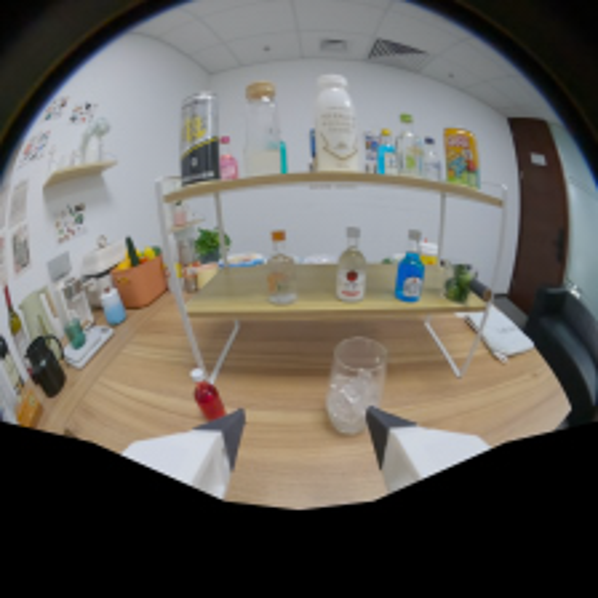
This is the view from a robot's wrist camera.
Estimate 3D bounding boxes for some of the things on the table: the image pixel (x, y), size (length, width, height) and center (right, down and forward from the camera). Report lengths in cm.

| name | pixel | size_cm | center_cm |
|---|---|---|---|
| clear glass with ice | [359, 364] | [6.8, 6.7, 13.5] | [7.1, 12.4, 28.0] |

